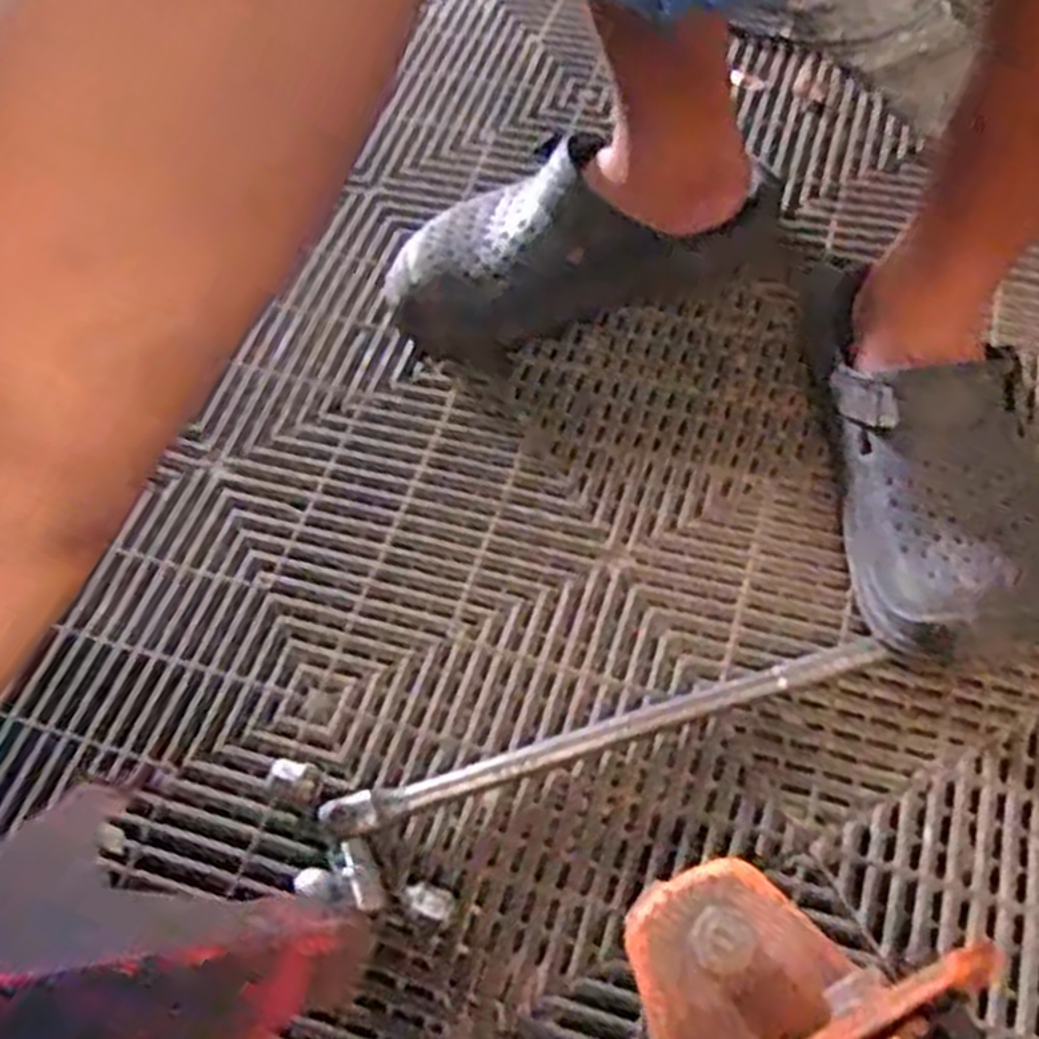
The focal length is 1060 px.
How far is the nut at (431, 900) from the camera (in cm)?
55.1
